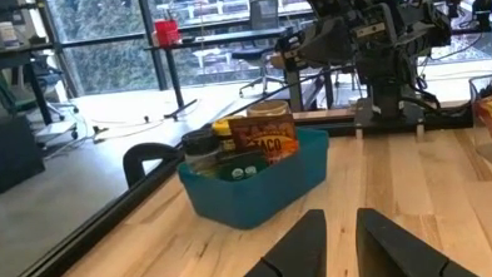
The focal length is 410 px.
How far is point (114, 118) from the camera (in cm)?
472.9
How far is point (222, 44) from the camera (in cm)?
456.8
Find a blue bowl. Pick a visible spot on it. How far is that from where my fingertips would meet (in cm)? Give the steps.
Where the fingertips would meet: pixel (345, 229), depth ≈ 11.0 cm
Blue bowl: pixel (239, 203), depth ≈ 46.7 cm
Ahead = object depth - fingertip depth = 46.7 - 11.0 = 35.7 cm
Right of the fingertips ≈ -8.9 cm
Down from the fingertips ≈ 3.3 cm
Straight-line distance = √(ahead² + right² + down²) = √(35.7² + (-8.9)² + 3.3²) = 36.9 cm
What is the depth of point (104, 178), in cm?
314.3
